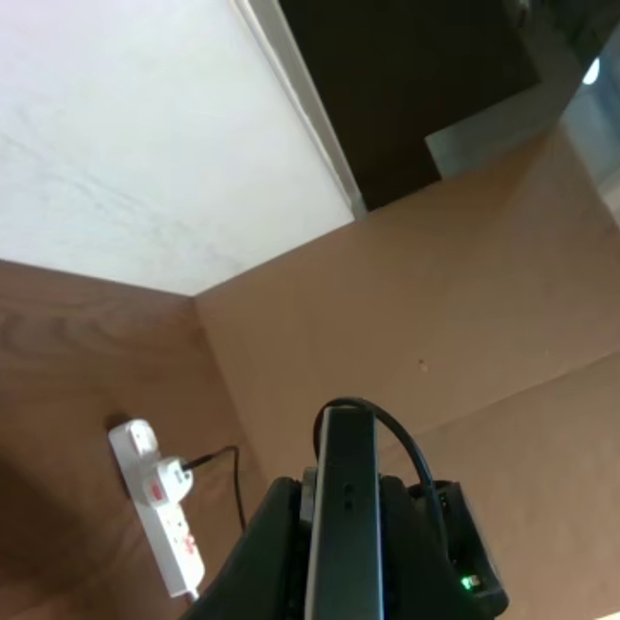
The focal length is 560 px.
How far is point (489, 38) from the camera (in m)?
0.92
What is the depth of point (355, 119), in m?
0.98
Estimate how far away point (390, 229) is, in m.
1.04
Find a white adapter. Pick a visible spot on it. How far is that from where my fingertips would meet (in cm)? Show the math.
Where the fingertips would meet: at (334, 508), depth ≈ 9.5 cm
White adapter: at (157, 479), depth ≈ 62.3 cm
Forward = object depth - fingertip depth = 62.3 - 9.5 = 52.8 cm
Right of the fingertips ≈ -20.3 cm
Down from the fingertips ≈ 15.5 cm
Straight-line distance = sqrt(forward^2 + right^2 + down^2) = sqrt(52.8^2 + (-20.3)^2 + 15.5^2) = 58.7 cm
